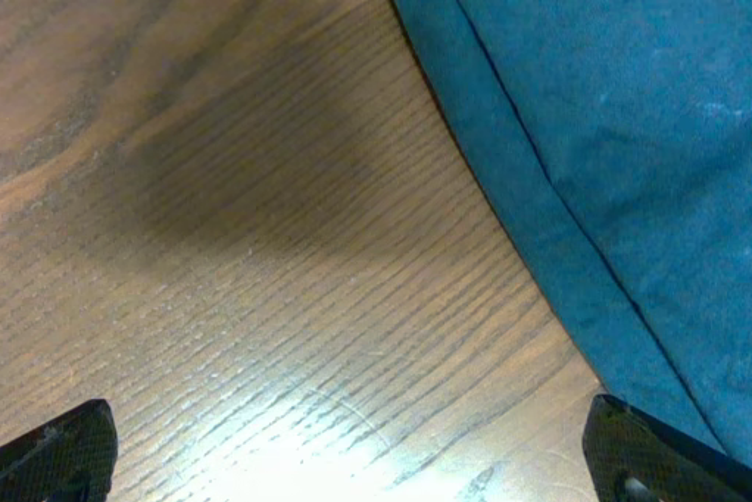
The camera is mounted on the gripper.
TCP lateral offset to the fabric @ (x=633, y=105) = right by 10.9 centimetres
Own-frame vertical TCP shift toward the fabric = up
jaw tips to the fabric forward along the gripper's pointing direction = 11.9 centimetres
